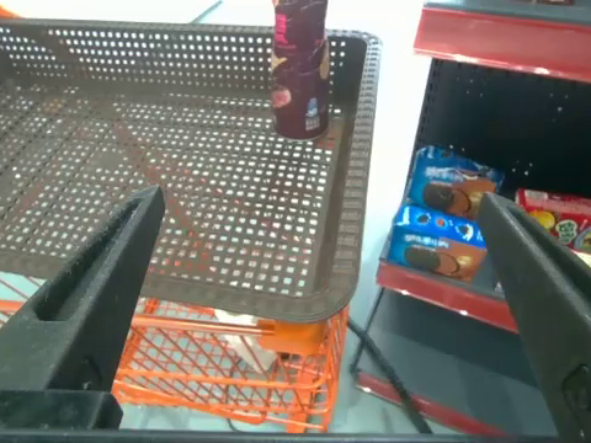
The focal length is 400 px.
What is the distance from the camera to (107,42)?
49.1cm

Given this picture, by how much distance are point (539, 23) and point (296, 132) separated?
0.752 ft

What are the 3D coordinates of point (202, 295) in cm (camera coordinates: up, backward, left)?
(-4.9, -26.3, 6.1)

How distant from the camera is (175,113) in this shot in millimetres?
482

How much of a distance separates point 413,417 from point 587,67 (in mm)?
805

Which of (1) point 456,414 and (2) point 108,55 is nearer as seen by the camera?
(2) point 108,55

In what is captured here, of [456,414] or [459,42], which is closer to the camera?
[459,42]

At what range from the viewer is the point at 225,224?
1.217 ft

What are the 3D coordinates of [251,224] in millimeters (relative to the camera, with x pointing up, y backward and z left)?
(-3, -370, 40)

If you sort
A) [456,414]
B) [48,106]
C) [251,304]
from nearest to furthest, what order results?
[251,304]
[48,106]
[456,414]

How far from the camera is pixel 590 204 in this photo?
602 mm

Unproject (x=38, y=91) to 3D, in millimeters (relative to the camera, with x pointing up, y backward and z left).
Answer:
(169, -514, 334)

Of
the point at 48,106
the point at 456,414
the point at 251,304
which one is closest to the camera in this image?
the point at 251,304

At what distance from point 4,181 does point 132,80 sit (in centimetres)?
19.9

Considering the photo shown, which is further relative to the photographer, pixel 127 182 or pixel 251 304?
pixel 127 182

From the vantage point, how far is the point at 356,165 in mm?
305

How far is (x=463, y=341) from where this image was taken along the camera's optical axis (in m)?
0.959

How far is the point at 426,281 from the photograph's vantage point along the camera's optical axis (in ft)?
2.054

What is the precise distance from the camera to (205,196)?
0.396m

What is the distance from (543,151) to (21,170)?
2.379 ft

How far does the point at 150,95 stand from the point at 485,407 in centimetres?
90.0

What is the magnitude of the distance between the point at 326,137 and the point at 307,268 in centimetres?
18.1

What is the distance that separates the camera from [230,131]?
1.510ft
